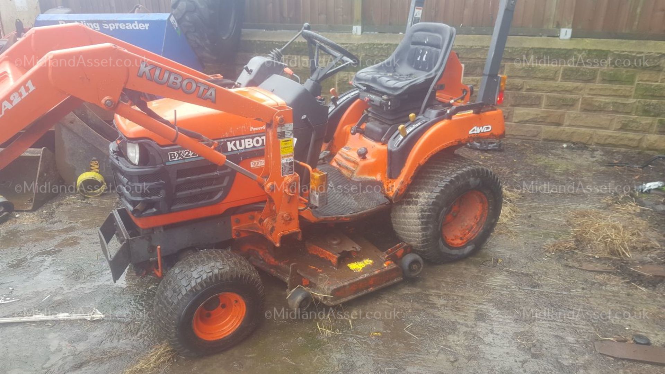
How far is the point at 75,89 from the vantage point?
2205 millimetres

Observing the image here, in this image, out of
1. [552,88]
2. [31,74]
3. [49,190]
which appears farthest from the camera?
[552,88]

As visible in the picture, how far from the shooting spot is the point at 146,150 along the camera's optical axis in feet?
8.77

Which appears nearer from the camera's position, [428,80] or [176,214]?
[176,214]

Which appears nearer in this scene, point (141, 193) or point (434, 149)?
point (141, 193)

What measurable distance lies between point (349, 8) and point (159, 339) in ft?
17.9

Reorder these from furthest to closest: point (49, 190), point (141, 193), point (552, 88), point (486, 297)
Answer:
point (552, 88) → point (49, 190) → point (486, 297) → point (141, 193)

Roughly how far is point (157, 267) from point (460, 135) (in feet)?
7.77

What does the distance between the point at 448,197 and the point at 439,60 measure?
1.07 m

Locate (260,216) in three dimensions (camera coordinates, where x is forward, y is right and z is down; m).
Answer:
(3.13, -0.48, 0.20)

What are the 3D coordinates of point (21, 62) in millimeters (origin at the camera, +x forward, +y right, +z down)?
(2814, -1851, -740)

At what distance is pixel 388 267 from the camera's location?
10.8 ft

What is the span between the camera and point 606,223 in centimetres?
430

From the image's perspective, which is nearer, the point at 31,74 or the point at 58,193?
the point at 31,74

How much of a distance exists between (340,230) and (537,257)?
1668mm

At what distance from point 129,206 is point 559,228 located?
12.1 feet

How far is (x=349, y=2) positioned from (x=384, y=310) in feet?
16.5

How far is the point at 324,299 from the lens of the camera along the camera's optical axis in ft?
9.94

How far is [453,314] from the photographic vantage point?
3.21 metres

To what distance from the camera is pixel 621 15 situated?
19.8 feet

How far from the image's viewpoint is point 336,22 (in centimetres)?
698

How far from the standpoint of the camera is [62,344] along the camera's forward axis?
2953mm

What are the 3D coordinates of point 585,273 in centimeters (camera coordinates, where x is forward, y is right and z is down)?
(371, 199, 68)
